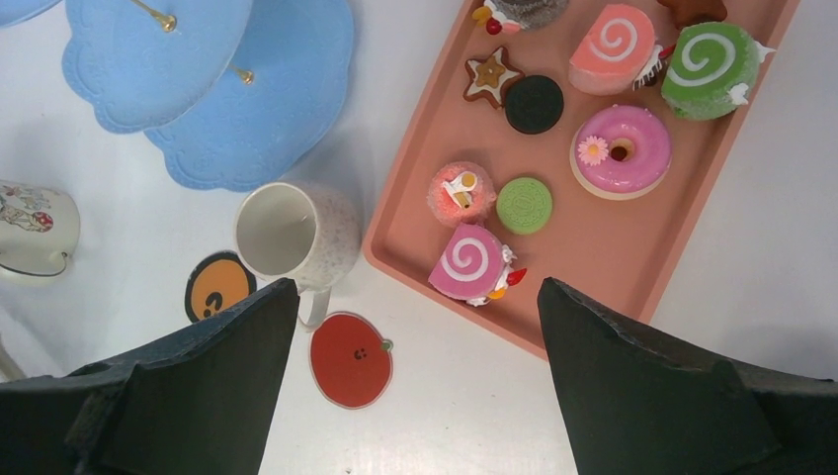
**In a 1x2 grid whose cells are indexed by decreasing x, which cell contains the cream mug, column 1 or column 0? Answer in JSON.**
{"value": "column 1"}

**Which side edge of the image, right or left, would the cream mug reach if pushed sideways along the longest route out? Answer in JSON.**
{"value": "right"}

